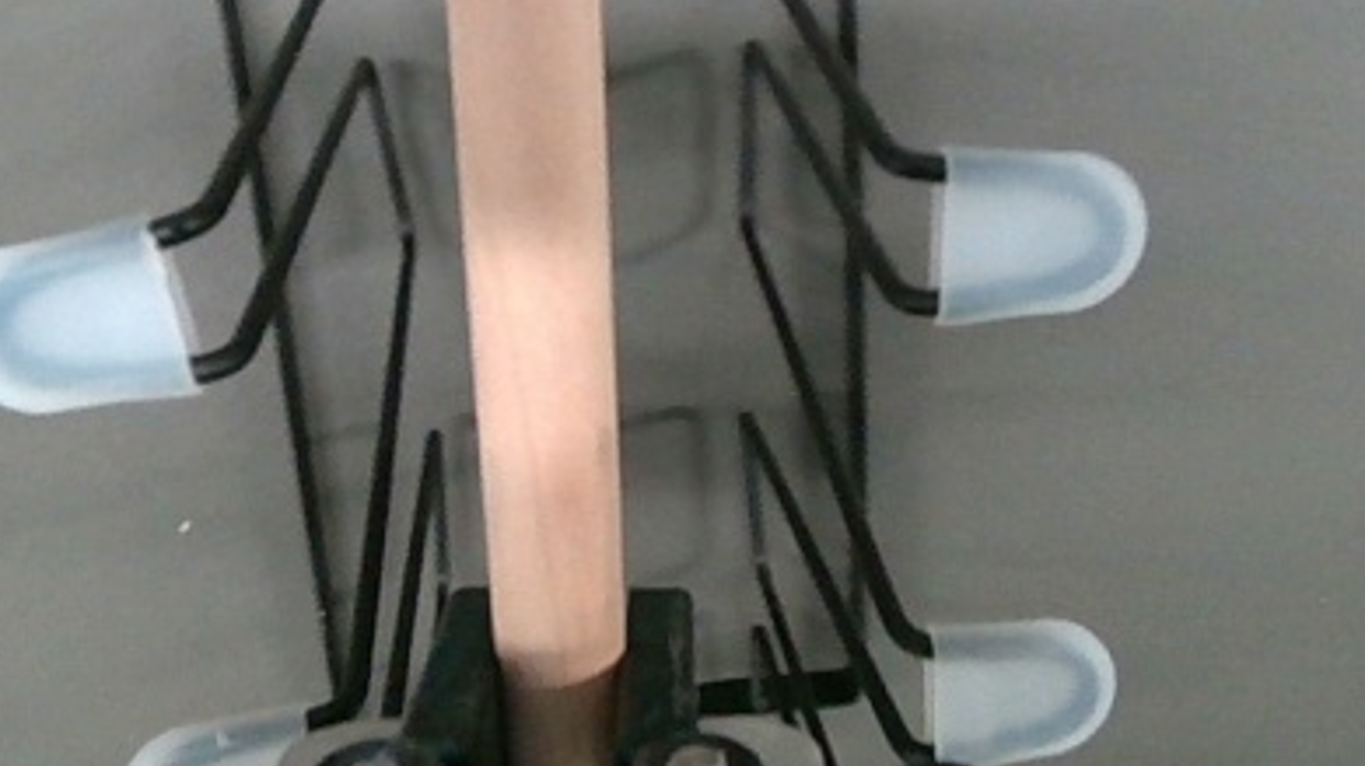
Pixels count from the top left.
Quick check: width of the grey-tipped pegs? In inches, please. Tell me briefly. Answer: Somewhere near 1.0 inches.
